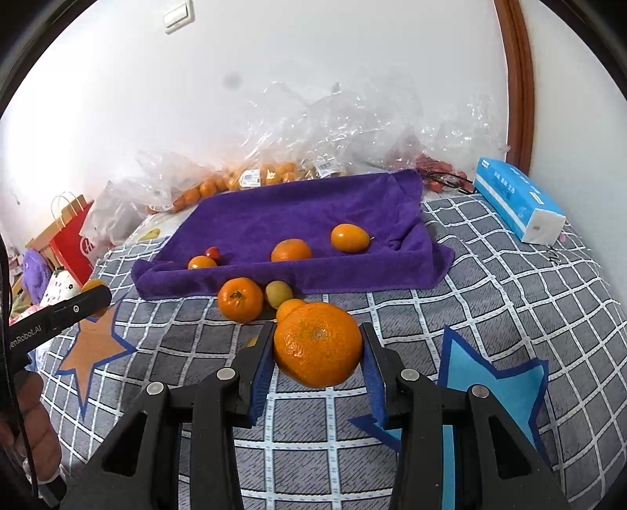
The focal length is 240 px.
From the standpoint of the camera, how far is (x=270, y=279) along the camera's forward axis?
0.743ft

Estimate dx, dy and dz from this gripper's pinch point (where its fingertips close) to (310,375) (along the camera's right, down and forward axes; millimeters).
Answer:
(-4, 7, -40)

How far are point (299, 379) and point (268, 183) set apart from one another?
0.419 meters

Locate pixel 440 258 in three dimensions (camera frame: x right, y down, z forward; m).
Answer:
(0.132, -0.009, 0.238)

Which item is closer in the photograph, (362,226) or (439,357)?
(439,357)

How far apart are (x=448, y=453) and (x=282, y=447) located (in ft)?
0.361

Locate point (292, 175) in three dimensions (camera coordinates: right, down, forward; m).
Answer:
(-0.050, -0.179, 0.446)

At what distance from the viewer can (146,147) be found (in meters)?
0.494

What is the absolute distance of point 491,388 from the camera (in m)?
0.128

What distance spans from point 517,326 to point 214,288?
29.3cm

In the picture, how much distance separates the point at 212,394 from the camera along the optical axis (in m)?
0.062

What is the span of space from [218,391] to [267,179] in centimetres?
43.7

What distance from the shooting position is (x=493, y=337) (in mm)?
159

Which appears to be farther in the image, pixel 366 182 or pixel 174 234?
pixel 366 182

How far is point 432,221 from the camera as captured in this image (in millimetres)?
288

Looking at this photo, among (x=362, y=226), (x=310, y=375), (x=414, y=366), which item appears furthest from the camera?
(x=362, y=226)

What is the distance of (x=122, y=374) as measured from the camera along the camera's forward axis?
17.3 cm

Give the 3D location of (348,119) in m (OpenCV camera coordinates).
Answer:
(0.055, -0.269, 0.377)

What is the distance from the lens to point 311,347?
0.302 ft

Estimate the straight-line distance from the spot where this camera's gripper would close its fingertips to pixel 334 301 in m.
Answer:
0.098

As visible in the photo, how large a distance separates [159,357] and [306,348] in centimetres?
19.0

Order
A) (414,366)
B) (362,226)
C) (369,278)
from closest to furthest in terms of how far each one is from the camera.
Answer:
(414,366), (369,278), (362,226)

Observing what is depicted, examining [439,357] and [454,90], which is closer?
[439,357]

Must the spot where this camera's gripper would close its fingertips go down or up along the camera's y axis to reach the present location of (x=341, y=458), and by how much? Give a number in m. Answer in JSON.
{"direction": "down", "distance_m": 0.084}

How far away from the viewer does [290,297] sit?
221mm

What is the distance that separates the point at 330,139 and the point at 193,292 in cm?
34.3

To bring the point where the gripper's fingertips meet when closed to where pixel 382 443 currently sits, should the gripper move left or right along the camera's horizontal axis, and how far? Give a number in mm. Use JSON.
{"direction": "right", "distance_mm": 39}
